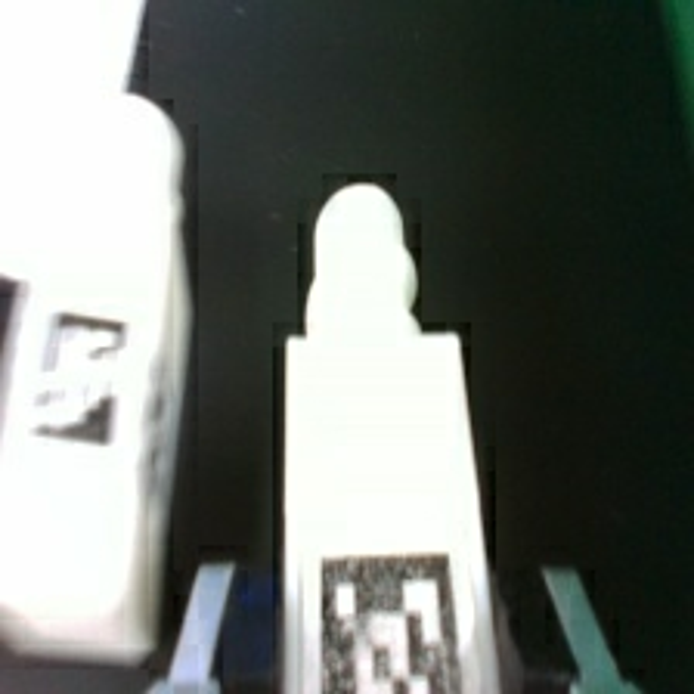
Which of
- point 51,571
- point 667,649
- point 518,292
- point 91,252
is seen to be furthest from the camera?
point 518,292

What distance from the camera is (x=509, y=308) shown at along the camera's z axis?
0.177 metres

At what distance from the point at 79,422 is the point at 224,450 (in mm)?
41

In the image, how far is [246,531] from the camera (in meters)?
0.139

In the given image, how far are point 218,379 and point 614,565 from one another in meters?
0.128

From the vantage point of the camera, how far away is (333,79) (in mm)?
193

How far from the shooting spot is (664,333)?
7.35 inches

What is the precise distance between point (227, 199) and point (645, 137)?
0.182 m

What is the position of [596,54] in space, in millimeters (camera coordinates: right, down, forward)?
(114, -75, 228)

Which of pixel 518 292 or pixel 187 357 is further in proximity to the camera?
pixel 518 292

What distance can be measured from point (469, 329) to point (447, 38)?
82 millimetres

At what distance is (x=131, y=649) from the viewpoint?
0.119 meters

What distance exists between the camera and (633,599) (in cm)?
15.3

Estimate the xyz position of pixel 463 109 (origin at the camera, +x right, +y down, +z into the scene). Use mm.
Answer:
(46, -54, 201)

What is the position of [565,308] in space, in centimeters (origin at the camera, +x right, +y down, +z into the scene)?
(7.9, -0.7, 18.1)

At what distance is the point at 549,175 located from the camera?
199mm

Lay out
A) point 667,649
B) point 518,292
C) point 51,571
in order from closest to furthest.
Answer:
point 51,571 < point 667,649 < point 518,292

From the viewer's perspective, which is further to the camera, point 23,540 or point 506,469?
point 506,469

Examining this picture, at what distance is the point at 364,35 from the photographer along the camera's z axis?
8.01 inches

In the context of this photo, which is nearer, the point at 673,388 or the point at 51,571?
the point at 51,571

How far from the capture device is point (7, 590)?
0.101m

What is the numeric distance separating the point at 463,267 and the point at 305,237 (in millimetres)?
58

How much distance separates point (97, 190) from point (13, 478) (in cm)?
4.7
